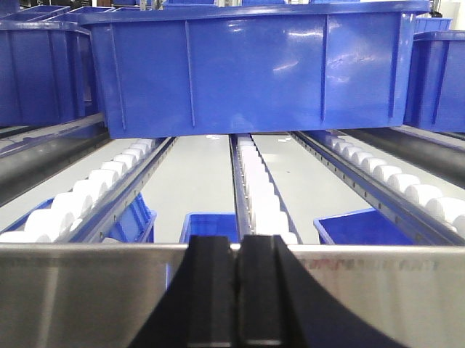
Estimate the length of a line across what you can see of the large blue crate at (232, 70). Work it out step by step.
True size ≈ 42.9 cm
Edge pixels: (101, 76), (409, 62)
Apparent size = √((409 - 101)² + (76 - 62)²) = 308 px
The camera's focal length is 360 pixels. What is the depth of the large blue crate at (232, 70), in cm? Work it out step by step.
Distance from the camera = focal length · true size / apparent size = 360 · 42.9 / 308 = 50.1 cm
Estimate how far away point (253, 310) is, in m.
0.079
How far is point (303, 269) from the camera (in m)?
0.092
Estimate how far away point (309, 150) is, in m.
0.653
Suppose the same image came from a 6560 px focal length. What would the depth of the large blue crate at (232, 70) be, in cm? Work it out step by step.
Distance from the camera = focal length · true size / apparent size = 6560 · 42.9 / 308 = 913.7 cm
